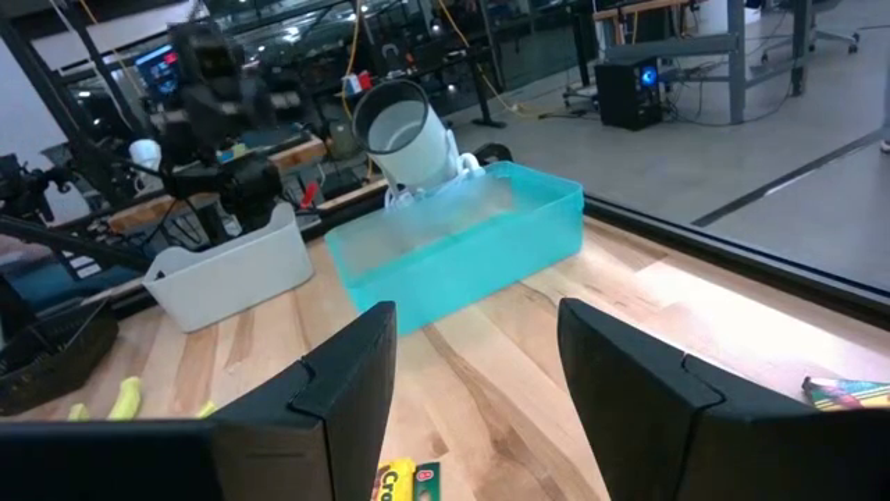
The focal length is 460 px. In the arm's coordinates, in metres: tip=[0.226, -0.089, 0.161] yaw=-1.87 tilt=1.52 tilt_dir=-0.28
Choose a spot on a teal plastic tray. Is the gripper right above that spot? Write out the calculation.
Teal plastic tray: pixel (477, 248)
Going straight down, the gripper lands: below the picture
Offset right in the picture ~ -0.013 m
Offset up in the picture ~ 0.291 m
Picture right, in the arm's axes = (cos(yaw), sin(yaw)) = (cos(-1.87), sin(-1.87)) = (-0.295, -0.956)
Picture up, in the arm's axes = (-sin(yaw), cos(yaw)) = (0.956, -0.295)
Move = offset right * picture right + offset up * picture up = -0.013 * (-0.295, -0.956) + 0.291 * (0.956, -0.295) = (0.282, -0.073) m
Target = tip + move = (0.226, -0.089) + (0.282, -0.073) = (0.508, -0.162) m
Length of the move = sqrt(0.282**2 + (-0.073)**2) = 0.291 m
Lined up (within 0.02 m)? 0.291 >= 0.02, so no
